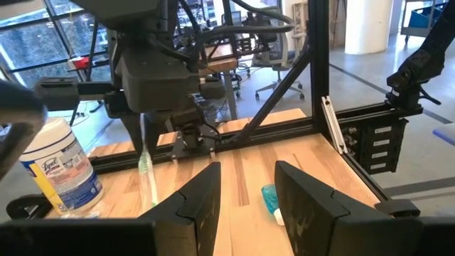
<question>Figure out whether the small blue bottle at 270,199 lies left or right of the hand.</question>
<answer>right</answer>
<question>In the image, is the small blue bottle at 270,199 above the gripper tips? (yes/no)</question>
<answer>no</answer>
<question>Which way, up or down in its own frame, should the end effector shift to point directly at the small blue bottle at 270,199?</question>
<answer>down</answer>
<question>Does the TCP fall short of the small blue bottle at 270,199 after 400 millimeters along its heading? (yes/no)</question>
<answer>no</answer>
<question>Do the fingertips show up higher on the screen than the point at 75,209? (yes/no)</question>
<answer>yes</answer>
